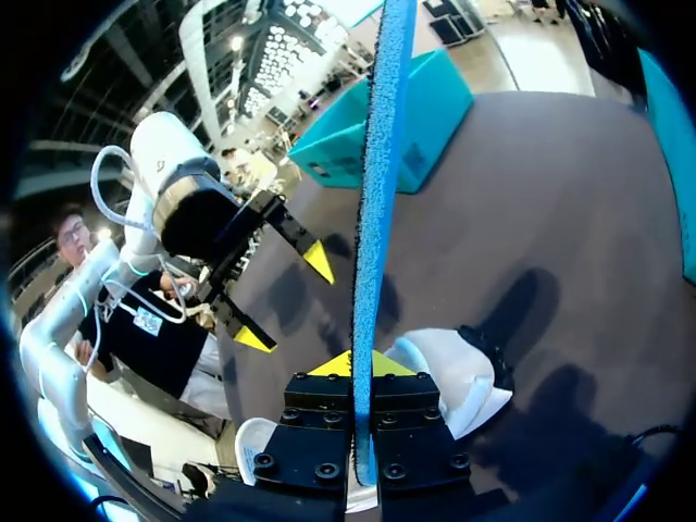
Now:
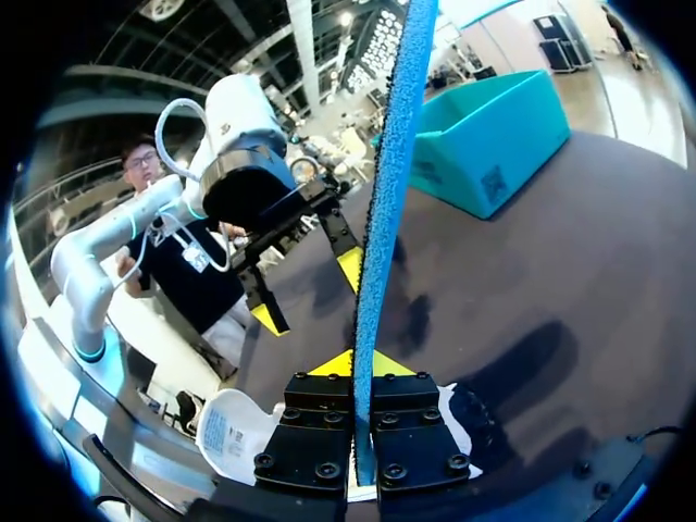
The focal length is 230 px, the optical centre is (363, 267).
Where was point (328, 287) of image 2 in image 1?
[290, 302]
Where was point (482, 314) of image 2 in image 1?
[443, 271]
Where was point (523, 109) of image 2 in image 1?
[428, 88]
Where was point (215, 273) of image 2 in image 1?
[173, 327]
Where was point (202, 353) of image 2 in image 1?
[186, 420]
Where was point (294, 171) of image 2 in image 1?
hidden
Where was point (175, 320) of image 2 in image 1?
[149, 394]
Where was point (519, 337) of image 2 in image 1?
[484, 276]
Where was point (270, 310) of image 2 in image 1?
[253, 330]
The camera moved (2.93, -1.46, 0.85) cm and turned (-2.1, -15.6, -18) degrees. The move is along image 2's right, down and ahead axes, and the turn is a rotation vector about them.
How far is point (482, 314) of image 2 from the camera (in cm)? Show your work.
Match in image 1: (443, 271)
Lens distortion: too large to triangulate
Estimated depth ≈ 21.2 cm
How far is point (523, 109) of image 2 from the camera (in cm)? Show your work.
Match in image 1: (428, 88)
Lens distortion: too large to triangulate
Estimated depth ≈ 21.3 cm
